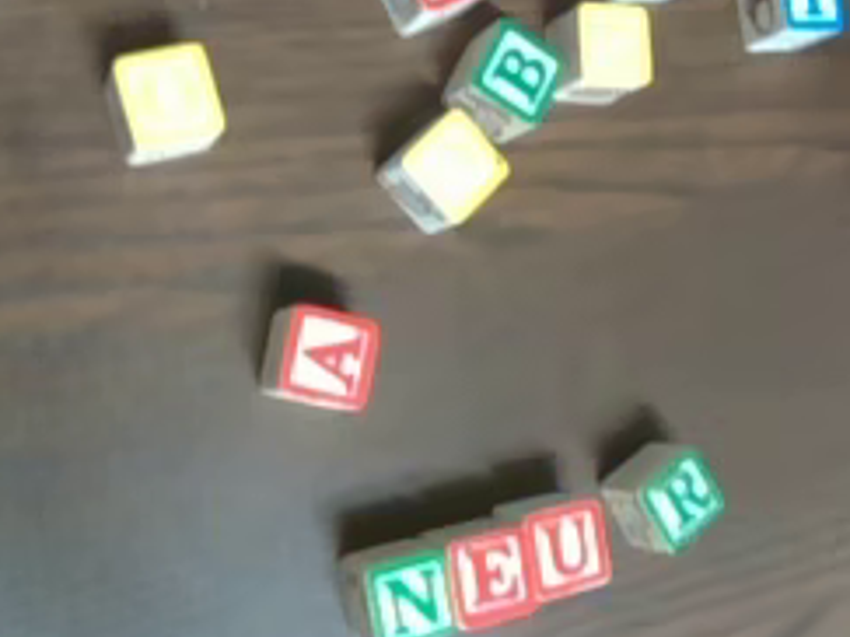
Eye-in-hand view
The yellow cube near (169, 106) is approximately 3.2 cm in width.
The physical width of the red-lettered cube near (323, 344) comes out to 3.6 cm.
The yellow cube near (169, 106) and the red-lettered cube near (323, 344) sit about 9.1 cm from each other.
